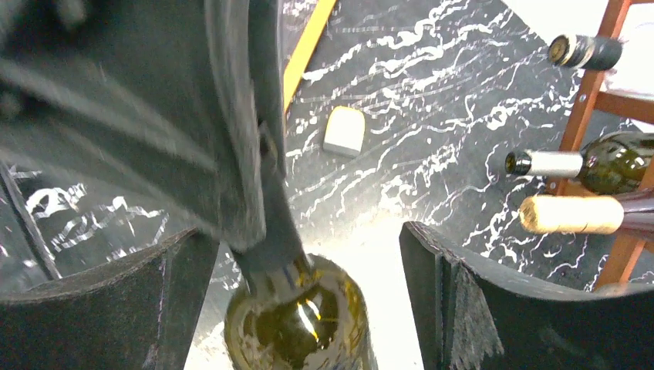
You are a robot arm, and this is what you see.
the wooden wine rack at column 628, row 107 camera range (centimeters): 32.1
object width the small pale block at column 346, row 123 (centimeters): 4.3
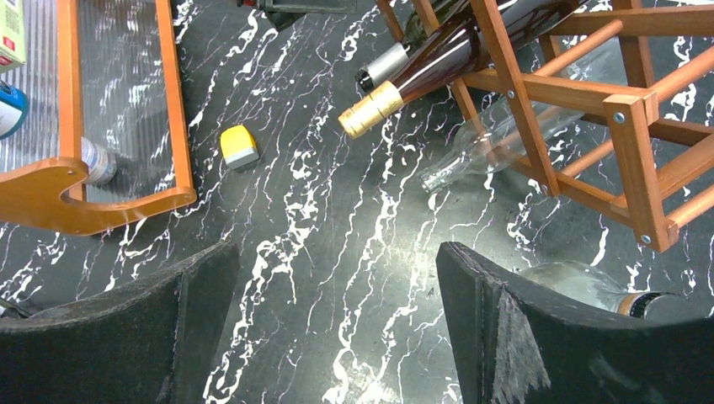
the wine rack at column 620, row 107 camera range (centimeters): 22.1
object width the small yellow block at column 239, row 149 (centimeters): 4.6
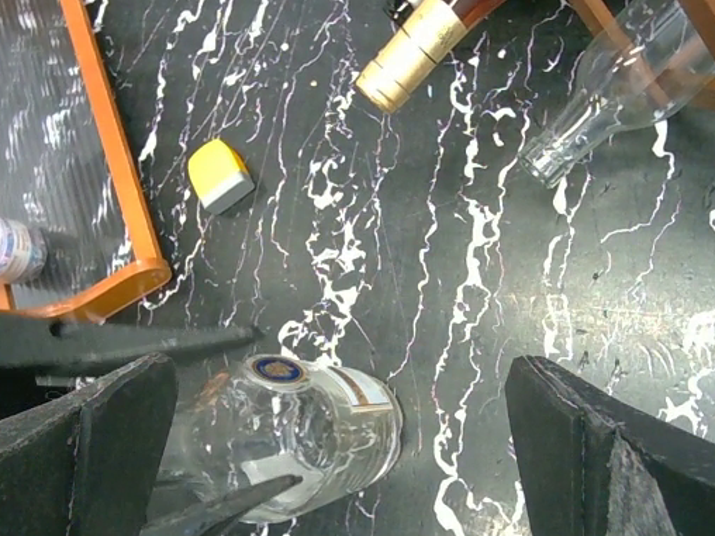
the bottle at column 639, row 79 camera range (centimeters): 33.3
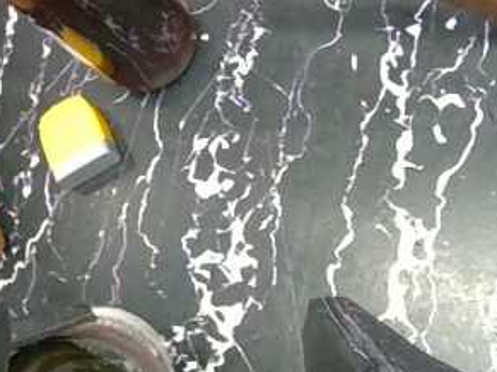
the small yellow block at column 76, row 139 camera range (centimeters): 48.8
